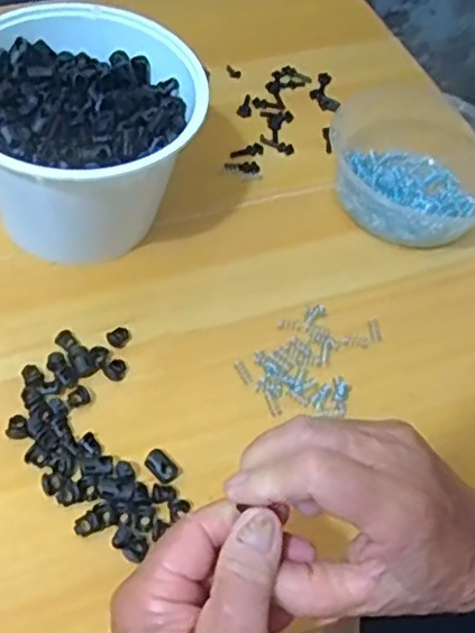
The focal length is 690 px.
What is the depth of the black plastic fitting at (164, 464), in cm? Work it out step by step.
Opposite edges: (149, 451), (175, 479)
Physical span: about 2.3 cm
Apparent span = sqrt((175 - 149)^2 + (479 - 451)^2) = 38 px
Distance = focal length * physical span / apparent span = 690 * 2.3 / 38 = 41.8 cm
